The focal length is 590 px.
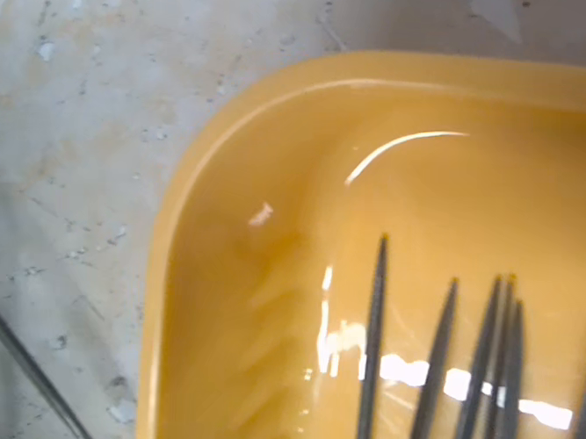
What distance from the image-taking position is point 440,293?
170mm

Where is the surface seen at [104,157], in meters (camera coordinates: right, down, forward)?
(-0.068, -0.022, 0.215)

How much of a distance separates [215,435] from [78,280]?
0.331ft

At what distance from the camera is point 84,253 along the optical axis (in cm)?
22.8

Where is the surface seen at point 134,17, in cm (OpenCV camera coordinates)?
(-5.4, -6.6, 19.8)

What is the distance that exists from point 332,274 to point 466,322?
40mm

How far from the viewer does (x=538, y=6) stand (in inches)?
5.76

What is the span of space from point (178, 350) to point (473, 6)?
0.362 ft

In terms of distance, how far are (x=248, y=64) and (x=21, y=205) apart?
0.115m

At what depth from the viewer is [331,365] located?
0.188m

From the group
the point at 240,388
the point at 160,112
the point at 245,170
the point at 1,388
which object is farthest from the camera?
the point at 1,388

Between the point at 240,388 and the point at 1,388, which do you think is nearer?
the point at 240,388

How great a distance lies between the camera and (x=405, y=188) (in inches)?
6.58

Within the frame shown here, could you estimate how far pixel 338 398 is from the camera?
0.189 metres

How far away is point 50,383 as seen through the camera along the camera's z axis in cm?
24.8

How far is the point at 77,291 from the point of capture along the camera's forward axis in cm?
23.2

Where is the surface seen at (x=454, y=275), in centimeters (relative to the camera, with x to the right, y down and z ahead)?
(4.5, 1.3, 16.7)

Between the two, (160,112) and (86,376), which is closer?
(160,112)

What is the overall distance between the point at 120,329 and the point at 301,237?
0.293 ft

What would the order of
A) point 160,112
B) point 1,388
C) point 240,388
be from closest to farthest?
point 240,388, point 160,112, point 1,388

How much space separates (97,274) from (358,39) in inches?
5.06

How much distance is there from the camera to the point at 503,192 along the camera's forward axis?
0.515ft

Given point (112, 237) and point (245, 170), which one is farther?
point (112, 237)
